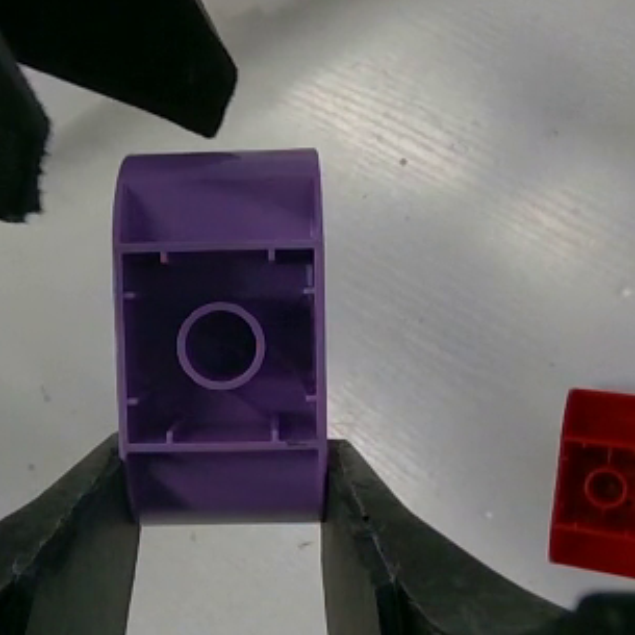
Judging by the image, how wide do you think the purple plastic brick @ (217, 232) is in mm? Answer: 31
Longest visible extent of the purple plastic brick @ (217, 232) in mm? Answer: 56
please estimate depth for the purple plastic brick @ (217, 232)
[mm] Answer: 122
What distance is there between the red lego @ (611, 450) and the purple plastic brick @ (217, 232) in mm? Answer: 200
